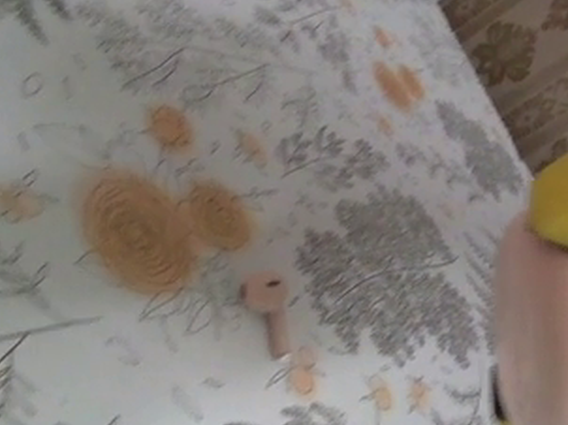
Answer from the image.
Query: how far apart pixel (x=66, y=17) and pixel (x=136, y=128)
(in inches)
Result: approximately 1.9 inches
Query: Estimate the camera's range to pixel (x=136, y=128). (in inches)
Result: approximately 10.7 inches
Query: What's the front-to-back distance from pixel (x=125, y=331) to pixel (x=66, y=17), relative to the camera, in inches?
Result: approximately 2.1 inches
Query: what is distance between pixel (x=44, y=47) and pixel (x=331, y=251)
(in inches)
Result: approximately 5.6 inches
